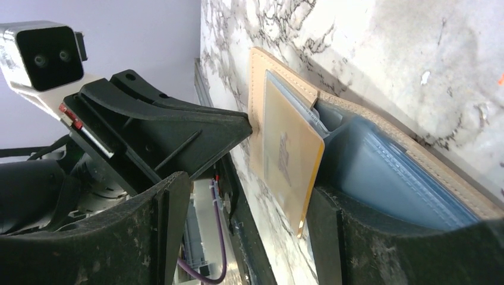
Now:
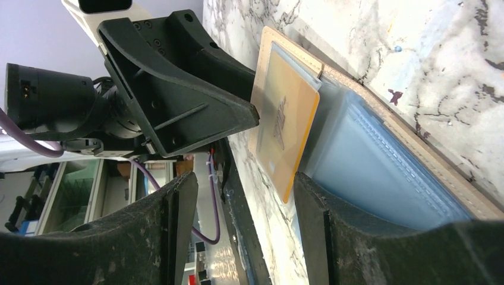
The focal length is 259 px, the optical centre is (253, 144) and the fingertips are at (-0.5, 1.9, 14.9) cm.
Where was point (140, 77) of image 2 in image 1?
[129, 126]
